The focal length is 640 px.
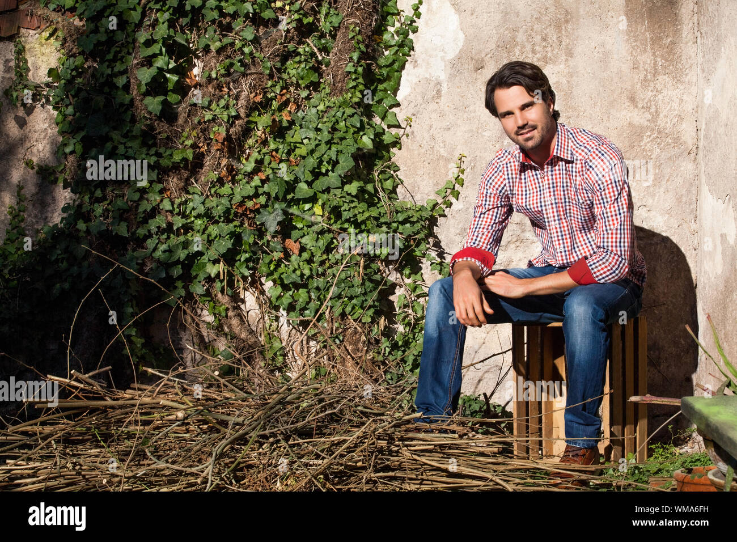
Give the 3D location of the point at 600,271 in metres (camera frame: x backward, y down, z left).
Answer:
(-2.69, 0.00, -0.97)

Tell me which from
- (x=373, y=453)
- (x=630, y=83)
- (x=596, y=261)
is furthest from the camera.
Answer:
(x=630, y=83)

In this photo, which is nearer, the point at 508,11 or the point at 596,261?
the point at 596,261

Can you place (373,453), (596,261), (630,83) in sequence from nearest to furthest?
(373,453)
(596,261)
(630,83)

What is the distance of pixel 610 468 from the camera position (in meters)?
2.69

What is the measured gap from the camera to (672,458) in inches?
127

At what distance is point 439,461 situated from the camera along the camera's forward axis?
231 centimetres

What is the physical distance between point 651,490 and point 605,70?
2421mm

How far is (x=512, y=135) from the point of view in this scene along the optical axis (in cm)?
300

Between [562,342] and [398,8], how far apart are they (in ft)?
7.59

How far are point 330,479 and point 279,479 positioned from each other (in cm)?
18

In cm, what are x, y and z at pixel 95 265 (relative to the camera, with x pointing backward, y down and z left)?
(-399, -3, 171)

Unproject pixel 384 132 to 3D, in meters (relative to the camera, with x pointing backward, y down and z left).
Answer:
(-4.08, -0.88, -0.10)

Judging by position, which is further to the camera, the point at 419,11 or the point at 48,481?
the point at 419,11

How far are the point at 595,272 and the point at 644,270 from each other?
0.40 meters

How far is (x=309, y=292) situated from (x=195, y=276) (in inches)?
29.1

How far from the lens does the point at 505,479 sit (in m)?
2.27

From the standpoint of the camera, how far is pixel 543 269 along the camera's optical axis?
10.2ft

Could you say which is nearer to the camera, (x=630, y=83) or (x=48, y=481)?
(x=48, y=481)

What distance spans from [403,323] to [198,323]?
1.33 meters

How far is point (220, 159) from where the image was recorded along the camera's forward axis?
412 centimetres

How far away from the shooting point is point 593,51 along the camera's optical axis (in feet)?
12.3

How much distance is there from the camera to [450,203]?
4023 millimetres
